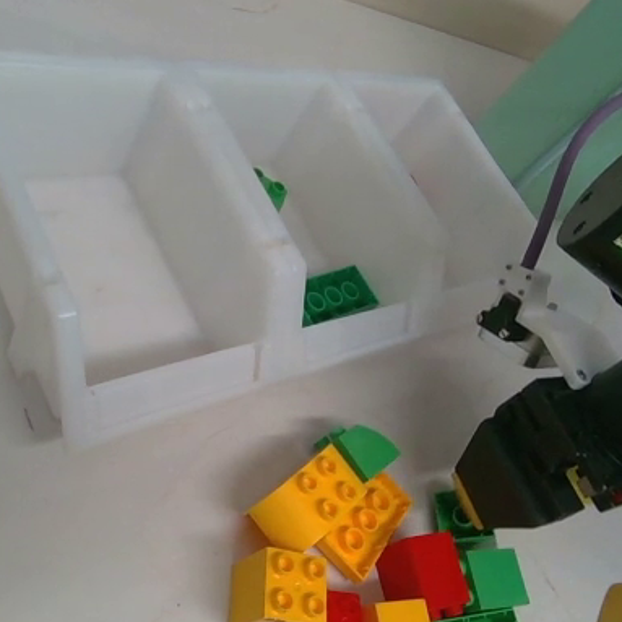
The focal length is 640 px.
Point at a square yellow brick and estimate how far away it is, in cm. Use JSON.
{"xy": [323, 489], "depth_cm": 31.5}
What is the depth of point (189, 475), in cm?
32.6
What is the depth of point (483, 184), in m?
0.484
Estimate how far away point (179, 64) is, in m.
0.347
